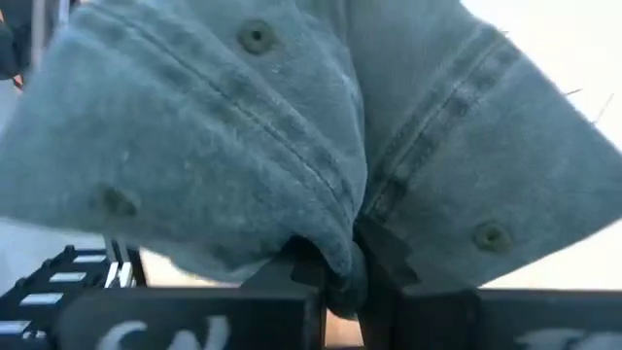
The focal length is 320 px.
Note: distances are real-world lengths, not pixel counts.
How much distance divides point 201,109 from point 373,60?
0.058 meters

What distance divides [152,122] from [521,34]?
0.288 meters

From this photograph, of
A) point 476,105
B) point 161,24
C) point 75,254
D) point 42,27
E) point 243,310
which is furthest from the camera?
point 75,254

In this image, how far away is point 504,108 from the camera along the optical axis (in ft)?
0.328

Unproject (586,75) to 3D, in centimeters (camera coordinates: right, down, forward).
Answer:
(23.0, -8.4, 26.0)

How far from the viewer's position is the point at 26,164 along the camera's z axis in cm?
8.2

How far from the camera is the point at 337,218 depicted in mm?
80

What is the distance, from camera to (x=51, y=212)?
8.5 centimetres

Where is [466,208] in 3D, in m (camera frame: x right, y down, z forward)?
(0.054, 0.011, 0.108)

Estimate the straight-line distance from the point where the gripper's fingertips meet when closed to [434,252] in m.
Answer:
0.035

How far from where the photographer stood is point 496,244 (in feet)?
0.365

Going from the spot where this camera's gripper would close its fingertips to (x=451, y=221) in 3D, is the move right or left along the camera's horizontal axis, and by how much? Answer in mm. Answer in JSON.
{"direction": "right", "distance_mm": 38}

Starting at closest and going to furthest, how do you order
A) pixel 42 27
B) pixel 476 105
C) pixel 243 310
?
pixel 243 310, pixel 476 105, pixel 42 27

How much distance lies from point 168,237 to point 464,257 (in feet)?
0.321

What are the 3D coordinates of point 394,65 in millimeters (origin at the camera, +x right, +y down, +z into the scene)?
(27, -36, 103)

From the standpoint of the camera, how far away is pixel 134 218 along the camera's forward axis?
8.7cm

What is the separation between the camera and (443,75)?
0.099 meters

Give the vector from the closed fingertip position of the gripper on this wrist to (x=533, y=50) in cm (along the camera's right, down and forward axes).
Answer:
(17.0, -12.1, 14.5)

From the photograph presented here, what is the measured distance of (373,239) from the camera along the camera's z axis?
80 mm

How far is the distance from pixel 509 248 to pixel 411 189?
0.043m

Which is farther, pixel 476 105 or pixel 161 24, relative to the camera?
pixel 476 105

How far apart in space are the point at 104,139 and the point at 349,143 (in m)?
0.066

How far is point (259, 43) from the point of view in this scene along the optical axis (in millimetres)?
86

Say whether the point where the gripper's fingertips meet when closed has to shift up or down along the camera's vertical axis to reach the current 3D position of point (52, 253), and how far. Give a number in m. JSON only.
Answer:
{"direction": "down", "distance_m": 0.060}

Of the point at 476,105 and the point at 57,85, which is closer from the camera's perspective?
the point at 57,85

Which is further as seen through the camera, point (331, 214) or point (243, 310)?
point (331, 214)

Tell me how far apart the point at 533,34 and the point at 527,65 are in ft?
0.676
